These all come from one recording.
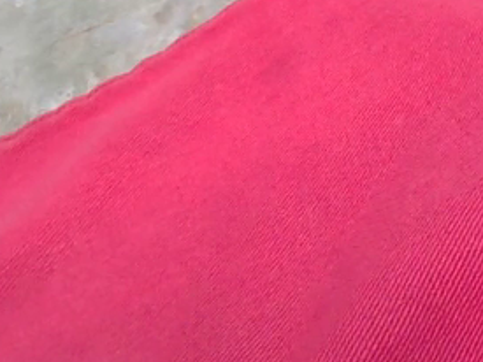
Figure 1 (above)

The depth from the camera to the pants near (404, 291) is 175 mm.
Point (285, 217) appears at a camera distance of 208 mm.
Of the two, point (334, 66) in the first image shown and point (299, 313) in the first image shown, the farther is point (334, 66) in the first image shown.
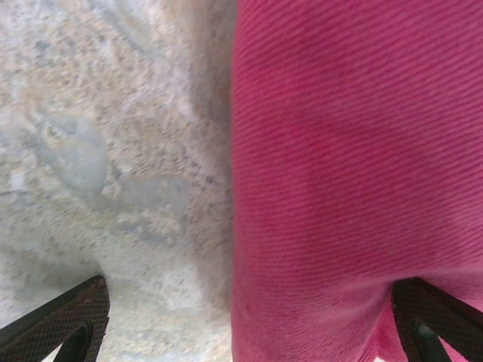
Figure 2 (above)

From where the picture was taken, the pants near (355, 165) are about 69 mm away.
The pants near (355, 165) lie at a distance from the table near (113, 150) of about 64 mm.
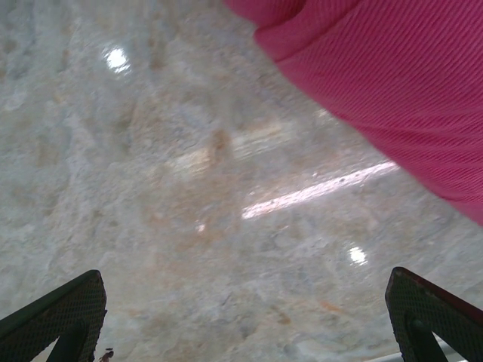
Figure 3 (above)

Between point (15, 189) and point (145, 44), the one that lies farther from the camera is point (15, 189).
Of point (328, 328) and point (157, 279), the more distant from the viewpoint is point (328, 328).
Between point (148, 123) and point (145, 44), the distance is 45 mm.
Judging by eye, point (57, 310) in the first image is 219 mm from the camera.
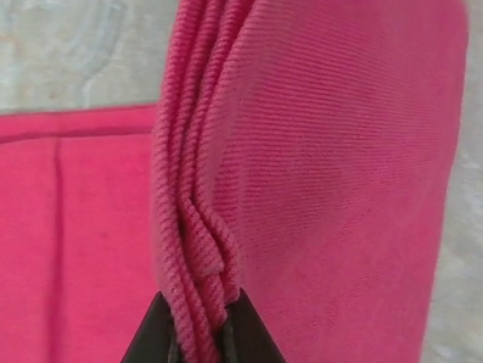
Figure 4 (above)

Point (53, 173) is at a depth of 349 mm.
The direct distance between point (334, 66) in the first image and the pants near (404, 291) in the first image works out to 99 mm.
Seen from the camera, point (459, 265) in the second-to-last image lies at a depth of 253 mm.
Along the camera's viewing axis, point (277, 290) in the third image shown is 255 mm out.
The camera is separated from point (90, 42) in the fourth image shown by 356 mm.
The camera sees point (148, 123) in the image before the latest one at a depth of 184 mm.
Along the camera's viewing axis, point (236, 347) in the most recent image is 72 mm out.
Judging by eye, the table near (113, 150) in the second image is 82 mm from the camera.
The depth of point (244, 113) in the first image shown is 245 mm.
